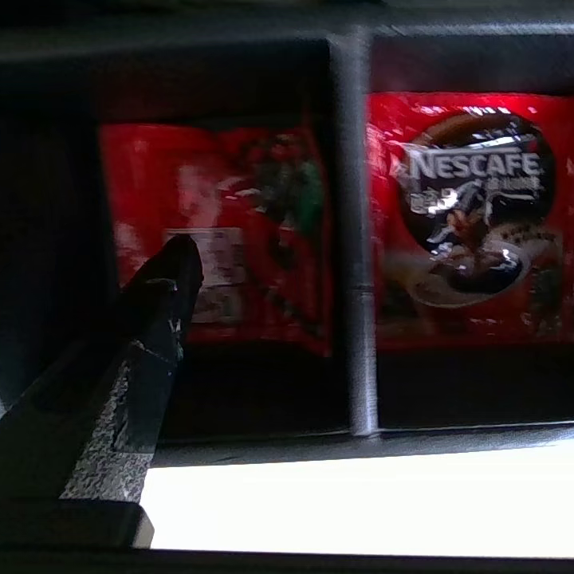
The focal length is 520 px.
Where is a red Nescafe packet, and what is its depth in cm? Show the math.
Pixel: (226, 188)
Edges: (214, 341), (216, 131)
Size in pixels = sqrt((216 - 214)**2 + (341 - 131)**2) = 210 px
Actual size ~ 5.9 cm
Distance = focal length * actual size / size in pixels = 520 * 5.9 / 210 = 14.6 cm
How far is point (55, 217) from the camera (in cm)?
12.5
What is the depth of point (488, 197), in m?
0.140
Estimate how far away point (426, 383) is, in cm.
12.9
